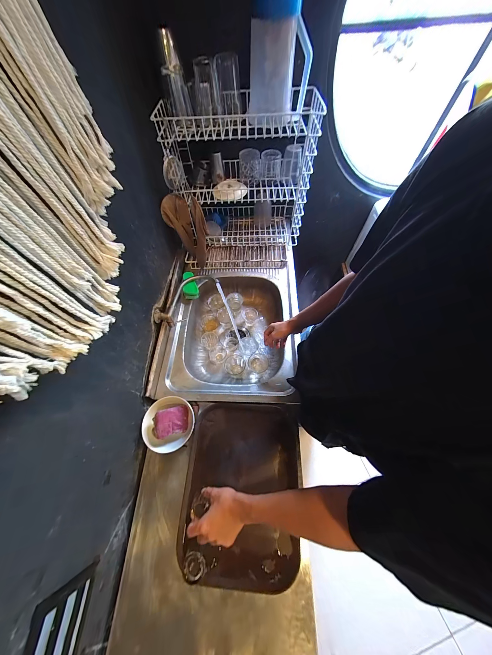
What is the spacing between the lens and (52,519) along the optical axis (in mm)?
345

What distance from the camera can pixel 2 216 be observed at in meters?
0.228

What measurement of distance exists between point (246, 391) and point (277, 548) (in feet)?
1.262

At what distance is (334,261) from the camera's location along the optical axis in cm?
123.5

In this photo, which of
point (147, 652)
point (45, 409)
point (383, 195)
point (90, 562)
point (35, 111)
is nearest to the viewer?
point (35, 111)

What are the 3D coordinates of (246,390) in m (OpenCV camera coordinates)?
(0.002, 0.209, 0.698)

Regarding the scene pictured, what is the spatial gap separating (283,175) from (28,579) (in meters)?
1.250

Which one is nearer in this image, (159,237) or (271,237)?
(159,237)

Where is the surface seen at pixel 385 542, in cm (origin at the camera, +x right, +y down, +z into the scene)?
(15.2, 23.5, 22.9)

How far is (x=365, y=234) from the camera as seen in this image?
1115mm

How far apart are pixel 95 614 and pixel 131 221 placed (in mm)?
908

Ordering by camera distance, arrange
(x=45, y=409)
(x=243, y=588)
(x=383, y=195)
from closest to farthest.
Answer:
(x=45, y=409), (x=243, y=588), (x=383, y=195)

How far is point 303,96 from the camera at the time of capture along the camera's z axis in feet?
2.109

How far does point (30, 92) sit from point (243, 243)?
77.5cm

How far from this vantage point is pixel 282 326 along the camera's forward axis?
652mm

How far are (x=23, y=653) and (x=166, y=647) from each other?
541 mm

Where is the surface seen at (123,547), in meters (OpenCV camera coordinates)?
(-0.306, 0.546, 0.523)

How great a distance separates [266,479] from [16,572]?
19.28 inches

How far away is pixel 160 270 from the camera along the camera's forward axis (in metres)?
0.741

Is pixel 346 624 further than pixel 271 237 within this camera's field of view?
Yes

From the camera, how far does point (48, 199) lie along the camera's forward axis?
27.9cm

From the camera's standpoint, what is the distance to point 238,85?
0.658 m
